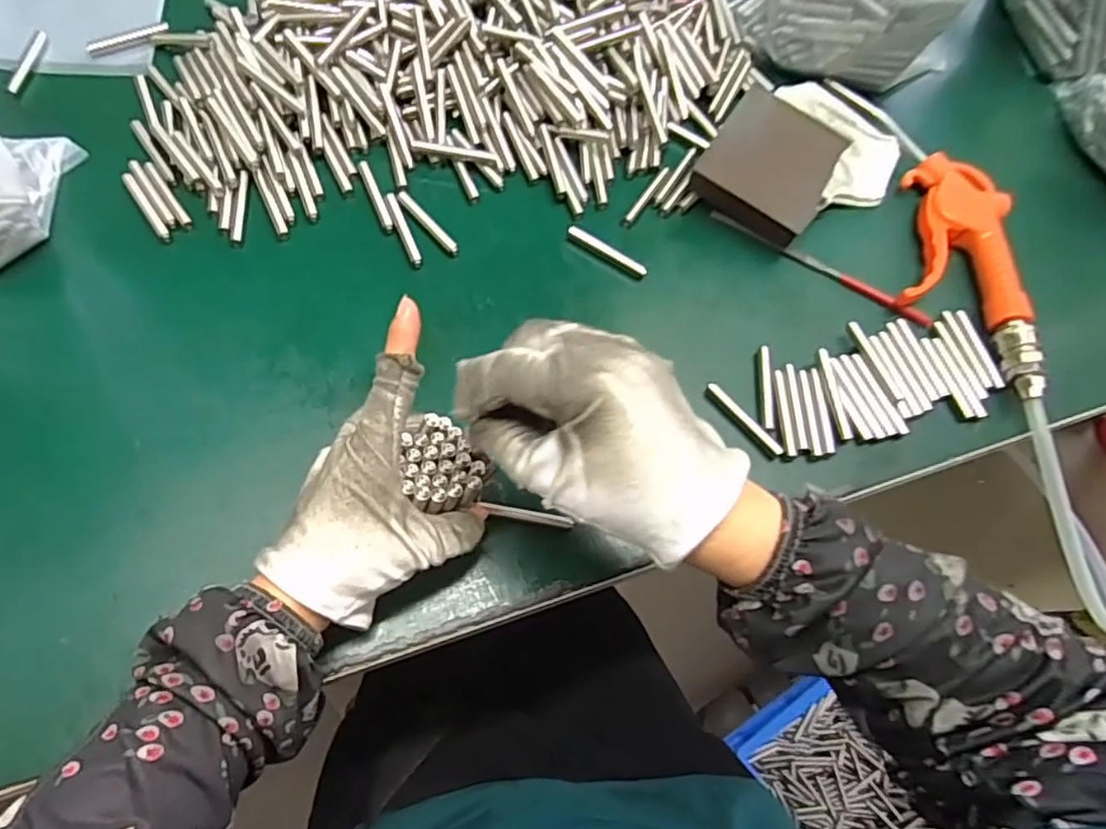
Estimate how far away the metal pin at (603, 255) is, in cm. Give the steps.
Edge pixels: (567, 229), (646, 276)
Real span ≈ 6.0 cm
Apparent span = √((646 - 567)² + (276 - 229)²) = 92 px
Focal length ≈ 650 px
Depth = focal length × real span / apparent span = 650 × 6.0 / 92 = 42.4 cm
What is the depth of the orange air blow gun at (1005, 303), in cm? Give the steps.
Edge pixels: (978, 168), (1025, 400)
Real span ≈ 15.6 cm
Apparent span = √((1025 - 978)² + (400 - 168)²) = 237 px
Depth = focal length × real span / apparent span = 650 × 15.6 / 237 = 42.8 cm
